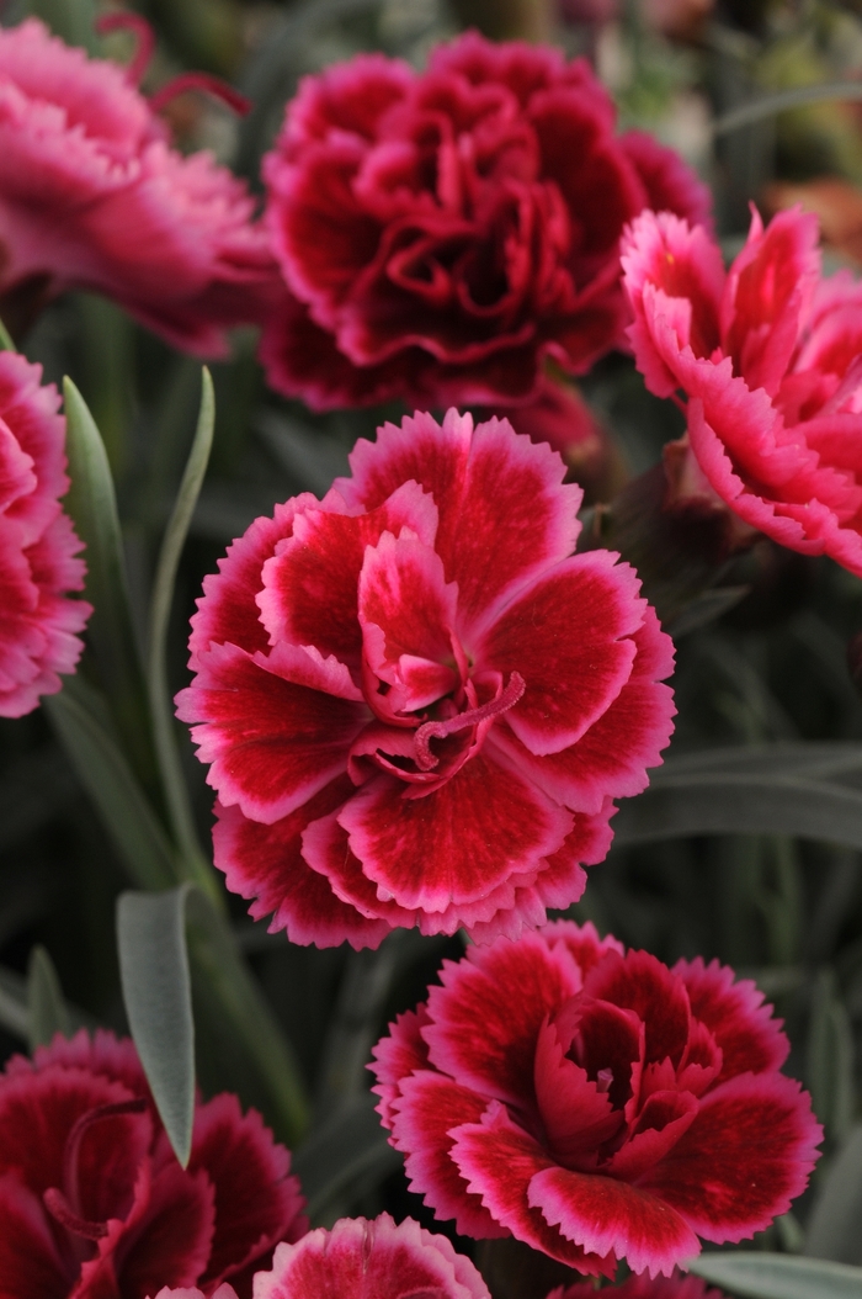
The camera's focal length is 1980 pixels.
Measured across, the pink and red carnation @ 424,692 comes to 0.04 m.
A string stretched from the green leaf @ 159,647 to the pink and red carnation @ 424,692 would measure 0.05 m.
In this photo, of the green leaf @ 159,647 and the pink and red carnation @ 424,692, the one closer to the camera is the pink and red carnation.
